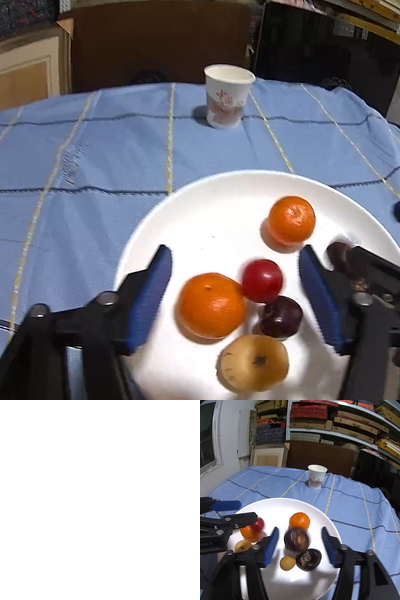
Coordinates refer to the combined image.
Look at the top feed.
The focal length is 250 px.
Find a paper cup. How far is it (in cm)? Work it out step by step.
Position in the image: (228, 96)
Opposite edges: (206, 96), (248, 96)
Span in pixels = 248 - 206 = 42 px
Actual span ≈ 6.1 cm
Distance from the camera = focal length * actual span / span in pixels = 250 * 6.1 / 42 = 36.3 cm
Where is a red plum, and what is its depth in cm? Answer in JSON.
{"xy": [262, 281], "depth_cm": 14.8}
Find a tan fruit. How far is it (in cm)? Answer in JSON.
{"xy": [253, 362], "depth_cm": 12.2}
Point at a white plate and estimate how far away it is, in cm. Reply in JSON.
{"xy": [214, 208], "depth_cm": 23.5}
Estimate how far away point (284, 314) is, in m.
0.155
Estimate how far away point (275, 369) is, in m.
0.122
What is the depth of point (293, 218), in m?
0.211
